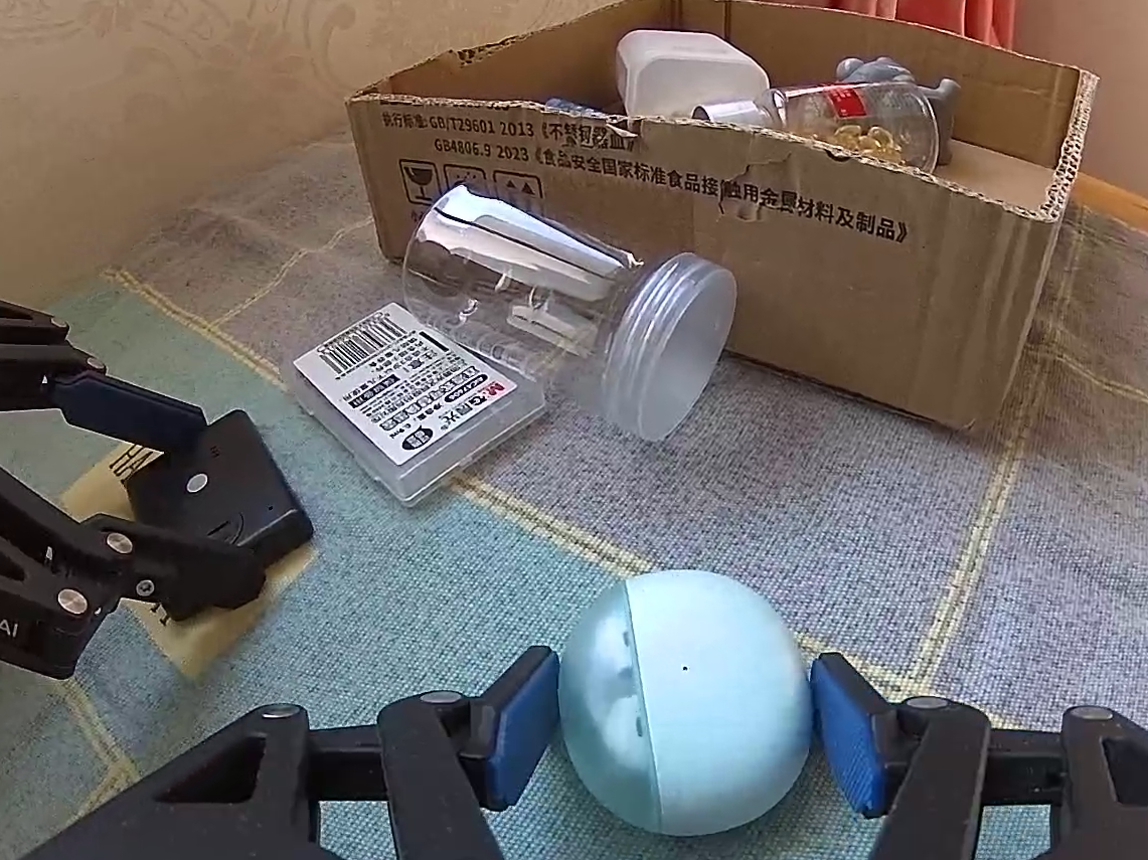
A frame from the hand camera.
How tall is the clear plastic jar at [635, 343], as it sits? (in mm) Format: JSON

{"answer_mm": 56}

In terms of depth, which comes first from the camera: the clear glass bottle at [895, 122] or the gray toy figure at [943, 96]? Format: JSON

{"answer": "clear glass bottle"}

